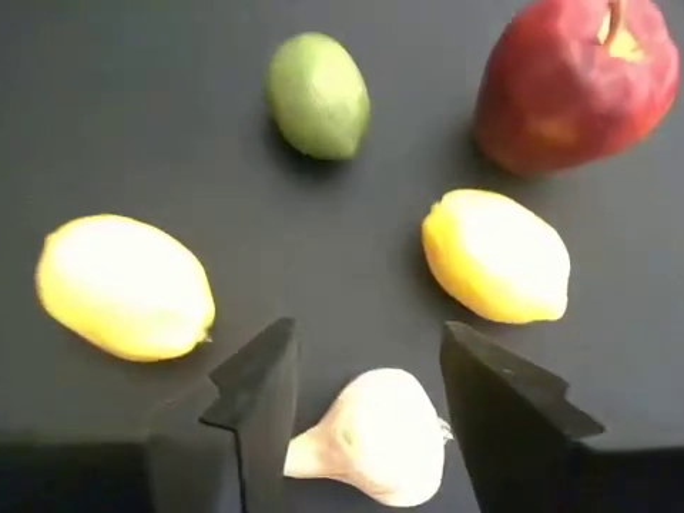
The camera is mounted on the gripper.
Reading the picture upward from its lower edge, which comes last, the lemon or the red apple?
The red apple

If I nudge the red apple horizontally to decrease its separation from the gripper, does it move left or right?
Left

